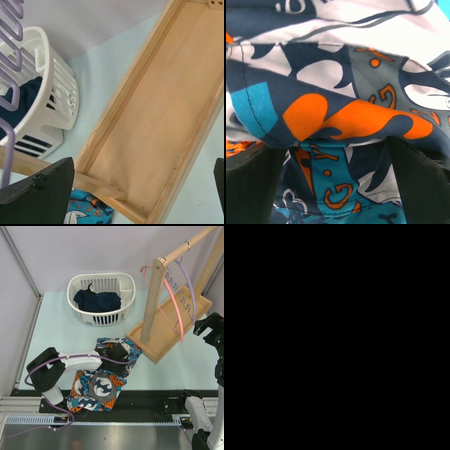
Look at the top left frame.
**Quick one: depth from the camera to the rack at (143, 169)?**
~55 cm

